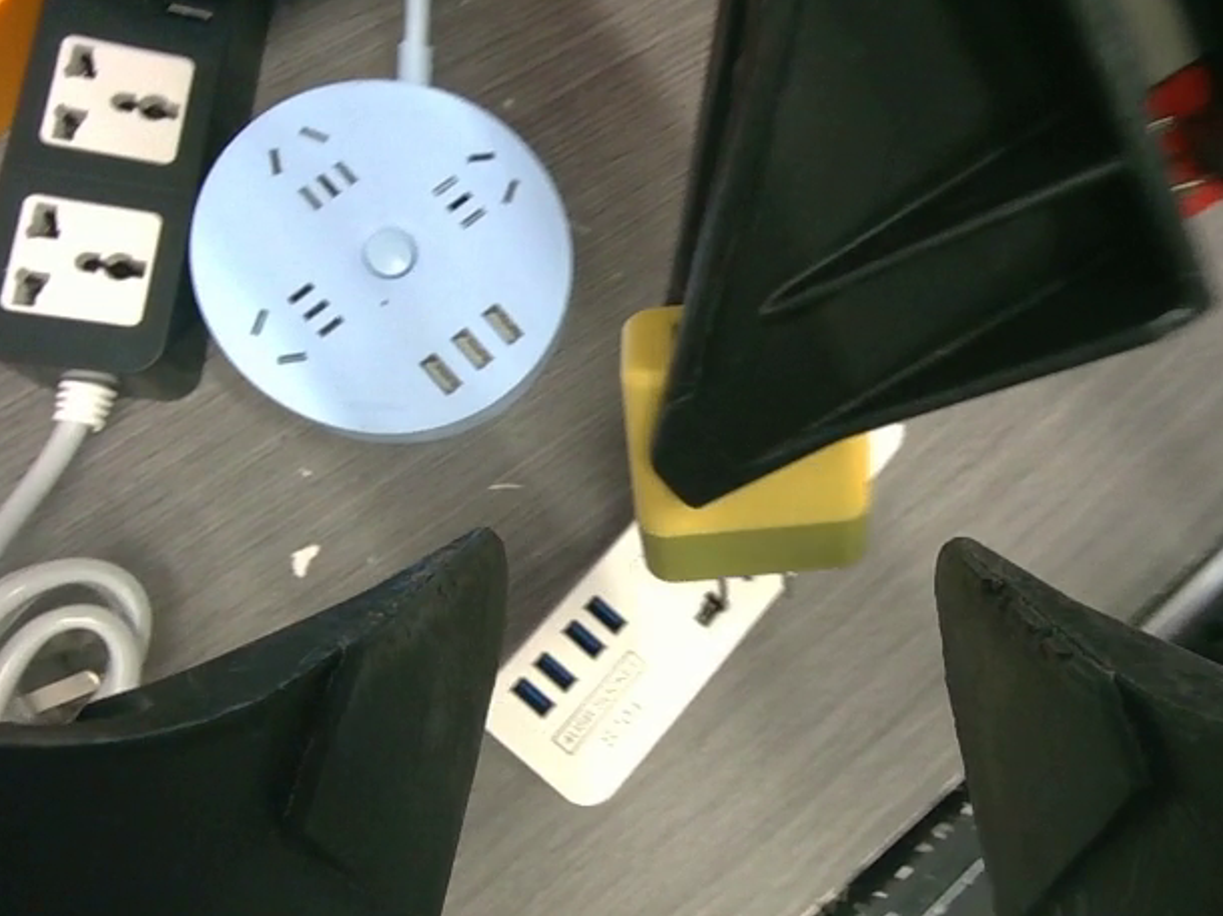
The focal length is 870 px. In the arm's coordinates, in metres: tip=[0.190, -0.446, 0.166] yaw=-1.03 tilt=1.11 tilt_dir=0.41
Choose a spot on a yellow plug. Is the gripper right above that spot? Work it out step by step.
Yellow plug: at (788, 526)
Spot straight below the gripper: (707, 560)
Gap right in the image ≈ 0.012 m
Gap up in the image ≈ 0.006 m
Image right, in the arm's axes = (cos(yaw), sin(yaw)) = (cos(-1.03), sin(-1.03)) = (0.515, -0.857)
Image up, in the arm's axes = (-sin(yaw), cos(yaw)) = (0.857, 0.515)
Move = gap right × image right + gap up × image up = 0.012 × (0.515, -0.857) + 0.006 × (0.857, 0.515) = (0.011, -0.007) m
Goal = tip + move = (0.190, -0.446) + (0.011, -0.007) = (0.201, -0.453) m
Length of the move = √(0.011² + (-0.007)²) = 0.013 m
Lined up (within 0.02 m)? 0.013 < 0.02, so yes
